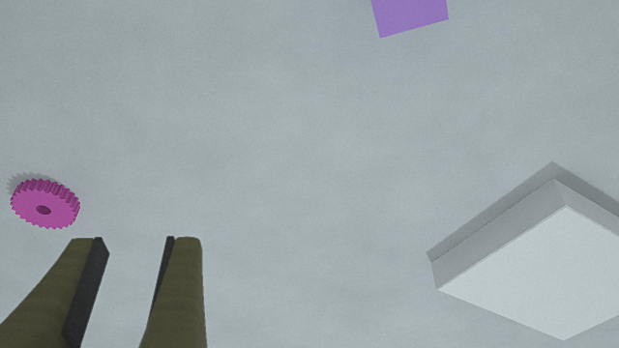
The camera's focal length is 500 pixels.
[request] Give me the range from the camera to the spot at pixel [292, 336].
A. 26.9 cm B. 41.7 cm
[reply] B
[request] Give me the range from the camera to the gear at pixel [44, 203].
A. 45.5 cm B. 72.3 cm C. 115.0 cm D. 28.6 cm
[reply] D
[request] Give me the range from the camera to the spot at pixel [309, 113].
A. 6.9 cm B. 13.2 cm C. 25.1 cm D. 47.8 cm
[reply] C
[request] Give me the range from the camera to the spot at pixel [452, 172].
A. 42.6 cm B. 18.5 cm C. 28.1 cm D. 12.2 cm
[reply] C
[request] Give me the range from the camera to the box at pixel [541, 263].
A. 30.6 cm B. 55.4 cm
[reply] A
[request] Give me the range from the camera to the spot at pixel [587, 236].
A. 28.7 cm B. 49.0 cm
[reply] A
